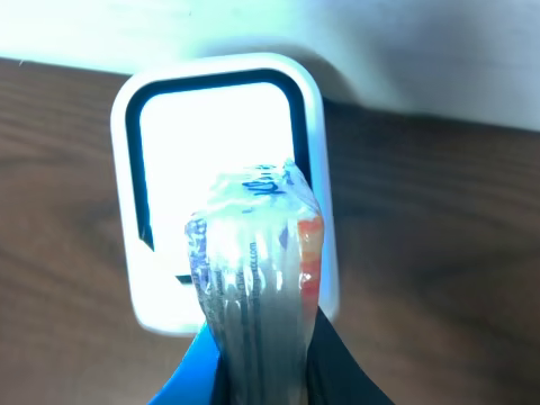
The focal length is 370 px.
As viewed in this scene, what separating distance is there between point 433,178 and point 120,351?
0.212 meters

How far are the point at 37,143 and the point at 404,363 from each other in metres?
0.268

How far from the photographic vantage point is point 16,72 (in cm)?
25.8

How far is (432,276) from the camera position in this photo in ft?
0.693

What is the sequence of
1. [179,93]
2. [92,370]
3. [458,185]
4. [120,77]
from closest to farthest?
[179,93], [92,370], [458,185], [120,77]

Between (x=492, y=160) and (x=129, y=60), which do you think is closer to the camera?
(x=492, y=160)

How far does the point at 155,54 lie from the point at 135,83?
0.124 metres

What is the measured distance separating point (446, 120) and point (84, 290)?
24.9 cm

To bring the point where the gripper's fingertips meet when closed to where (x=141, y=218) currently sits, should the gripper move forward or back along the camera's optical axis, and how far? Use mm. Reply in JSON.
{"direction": "forward", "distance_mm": 57}

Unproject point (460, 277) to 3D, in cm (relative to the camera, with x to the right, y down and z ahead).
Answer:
(10.8, 4.3, 21.1)

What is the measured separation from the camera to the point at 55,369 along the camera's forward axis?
204 millimetres

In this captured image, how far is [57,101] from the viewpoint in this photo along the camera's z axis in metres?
0.251

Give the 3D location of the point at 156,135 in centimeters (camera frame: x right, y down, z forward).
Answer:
(-4.7, -2.8, 15.0)

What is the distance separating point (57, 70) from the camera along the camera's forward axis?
0.257m

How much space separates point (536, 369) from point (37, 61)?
372 millimetres

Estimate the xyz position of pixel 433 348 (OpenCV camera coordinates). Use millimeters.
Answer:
(89, 79, 201)

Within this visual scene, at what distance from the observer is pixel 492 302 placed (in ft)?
0.678

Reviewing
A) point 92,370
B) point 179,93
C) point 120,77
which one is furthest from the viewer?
point 120,77

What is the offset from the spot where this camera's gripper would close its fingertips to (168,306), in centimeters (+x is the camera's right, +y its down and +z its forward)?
(-4.0, 1.0, 6.0)

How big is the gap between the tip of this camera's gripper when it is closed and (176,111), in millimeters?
96

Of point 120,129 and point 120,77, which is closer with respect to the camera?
point 120,129

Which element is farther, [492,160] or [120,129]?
[492,160]

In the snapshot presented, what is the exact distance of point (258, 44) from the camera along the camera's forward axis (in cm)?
24.9

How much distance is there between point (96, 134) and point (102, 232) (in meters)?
0.069

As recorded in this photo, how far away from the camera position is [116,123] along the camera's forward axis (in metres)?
0.149

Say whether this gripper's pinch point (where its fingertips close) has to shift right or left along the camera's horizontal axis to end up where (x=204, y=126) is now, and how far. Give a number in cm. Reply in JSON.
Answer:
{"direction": "left", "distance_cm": 2.3}

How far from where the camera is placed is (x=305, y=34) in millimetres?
242
